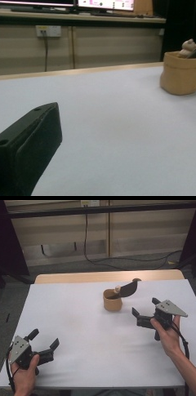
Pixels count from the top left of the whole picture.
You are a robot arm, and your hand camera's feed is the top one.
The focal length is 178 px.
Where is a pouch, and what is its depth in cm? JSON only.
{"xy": [180, 73], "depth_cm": 34.5}
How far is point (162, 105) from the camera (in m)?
0.324
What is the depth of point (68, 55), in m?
1.463
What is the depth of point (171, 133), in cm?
25.5
